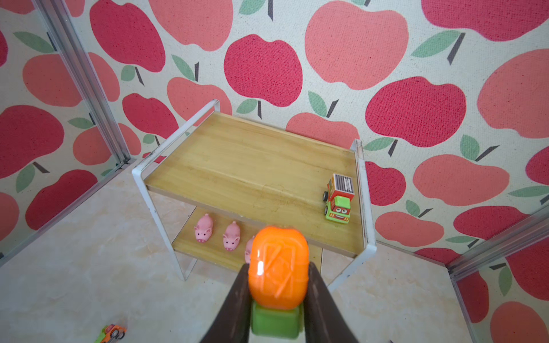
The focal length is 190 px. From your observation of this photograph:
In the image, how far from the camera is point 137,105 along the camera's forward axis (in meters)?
0.58

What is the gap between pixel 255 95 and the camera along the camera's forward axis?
472mm

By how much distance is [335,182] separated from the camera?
247 mm

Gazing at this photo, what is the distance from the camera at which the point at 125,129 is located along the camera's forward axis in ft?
2.13

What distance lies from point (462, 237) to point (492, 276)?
10.9 centimetres

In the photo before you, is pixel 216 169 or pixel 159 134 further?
pixel 159 134

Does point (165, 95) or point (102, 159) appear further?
point (102, 159)

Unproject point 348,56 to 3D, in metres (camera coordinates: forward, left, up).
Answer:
(0.381, -0.142, 0.198)

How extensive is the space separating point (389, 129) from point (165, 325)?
0.63 m

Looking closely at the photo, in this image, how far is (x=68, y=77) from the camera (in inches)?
20.33

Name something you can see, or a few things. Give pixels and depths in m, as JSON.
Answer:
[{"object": "shelf", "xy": [237, 160], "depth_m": 0.302}]

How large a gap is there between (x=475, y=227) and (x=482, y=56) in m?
0.43

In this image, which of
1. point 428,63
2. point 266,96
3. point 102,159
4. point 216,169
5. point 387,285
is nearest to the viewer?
point 216,169

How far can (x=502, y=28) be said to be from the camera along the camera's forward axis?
0.31 metres

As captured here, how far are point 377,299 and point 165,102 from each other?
76.6 centimetres

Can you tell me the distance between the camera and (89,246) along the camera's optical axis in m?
0.49

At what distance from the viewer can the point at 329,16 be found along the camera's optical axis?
1.158 feet

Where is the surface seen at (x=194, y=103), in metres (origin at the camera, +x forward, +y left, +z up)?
(0.524, 0.224, 0.154)
